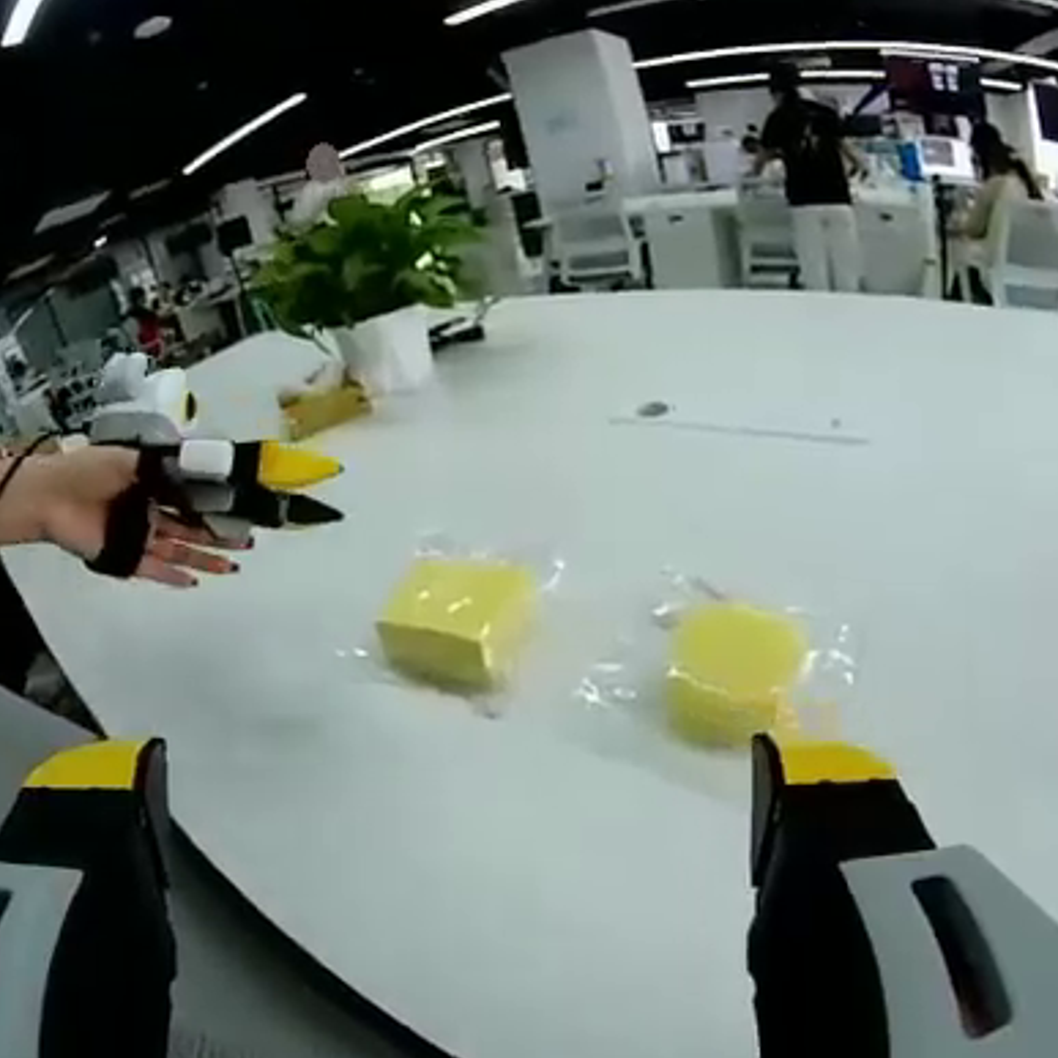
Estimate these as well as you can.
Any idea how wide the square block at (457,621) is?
94 millimeters.

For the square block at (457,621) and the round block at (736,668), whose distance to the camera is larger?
The square block.

